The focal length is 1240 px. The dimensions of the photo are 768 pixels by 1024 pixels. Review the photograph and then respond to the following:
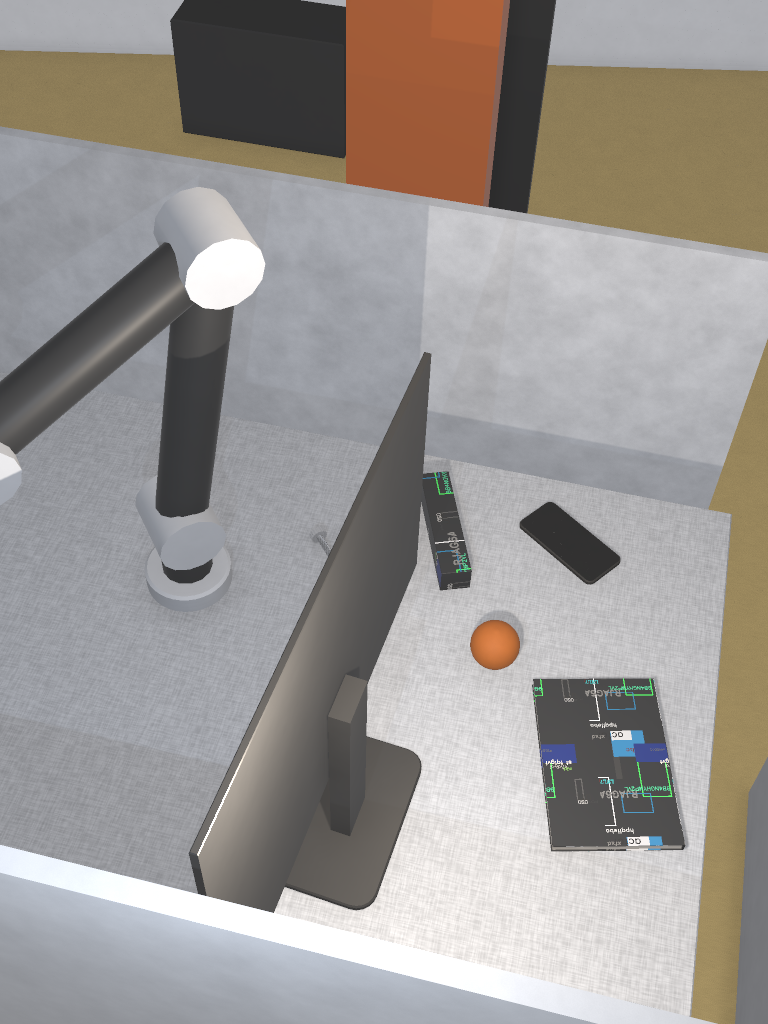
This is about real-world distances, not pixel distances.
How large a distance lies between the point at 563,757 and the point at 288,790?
483mm

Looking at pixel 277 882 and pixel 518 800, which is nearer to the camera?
pixel 277 882

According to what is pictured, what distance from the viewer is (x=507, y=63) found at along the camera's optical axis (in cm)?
273.4

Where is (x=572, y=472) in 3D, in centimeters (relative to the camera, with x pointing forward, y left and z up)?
(225.5, -34.4, 7.2)

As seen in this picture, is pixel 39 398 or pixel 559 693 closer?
pixel 39 398

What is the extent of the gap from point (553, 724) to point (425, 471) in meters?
0.474

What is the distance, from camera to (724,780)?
8.106ft

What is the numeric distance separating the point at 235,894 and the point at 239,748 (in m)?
0.180

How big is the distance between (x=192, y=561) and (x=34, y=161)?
79.5 centimetres

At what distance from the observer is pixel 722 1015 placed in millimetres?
2177

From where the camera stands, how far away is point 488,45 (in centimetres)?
259.9

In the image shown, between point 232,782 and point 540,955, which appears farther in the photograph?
point 540,955

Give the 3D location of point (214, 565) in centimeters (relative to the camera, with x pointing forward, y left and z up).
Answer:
(172.7, 23.7, -7.5)

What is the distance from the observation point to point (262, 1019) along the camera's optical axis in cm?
101.9

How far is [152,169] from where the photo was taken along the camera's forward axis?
6.440ft

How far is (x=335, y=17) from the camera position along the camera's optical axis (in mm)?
3600

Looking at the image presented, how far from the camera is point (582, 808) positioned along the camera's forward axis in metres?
1.526
